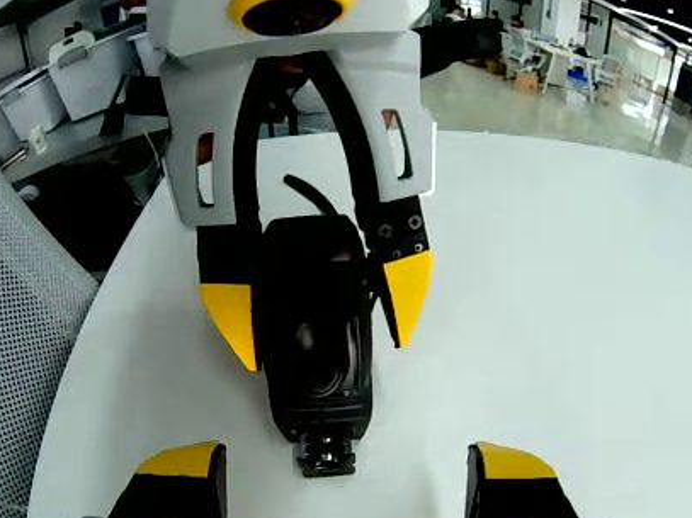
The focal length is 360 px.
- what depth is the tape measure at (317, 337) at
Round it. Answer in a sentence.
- The camera is separated from the tape measure at (317, 337) by 12 cm.
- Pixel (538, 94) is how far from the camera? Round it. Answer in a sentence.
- Looking through the camera, pixel (538, 94) is about 332 cm away.
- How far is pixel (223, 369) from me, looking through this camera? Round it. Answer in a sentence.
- The range from the camera to pixel (223, 369) is 19 cm.
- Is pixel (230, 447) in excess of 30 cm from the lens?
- No
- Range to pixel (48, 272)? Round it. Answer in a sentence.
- Pixel (48, 272) appears at a camera distance of 22 cm.
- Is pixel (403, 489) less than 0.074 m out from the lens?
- No
